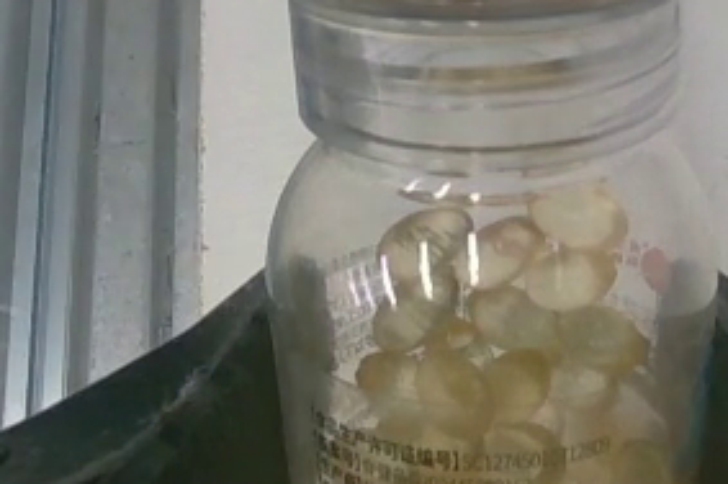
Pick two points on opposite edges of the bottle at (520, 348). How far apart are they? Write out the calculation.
Real size ≈ 4.7 cm
Edge pixels: (276, 348), (706, 348)
Size in the image = 706 - 276 = 430 px
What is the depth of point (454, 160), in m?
0.091
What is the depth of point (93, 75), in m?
0.383
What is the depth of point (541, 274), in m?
0.093
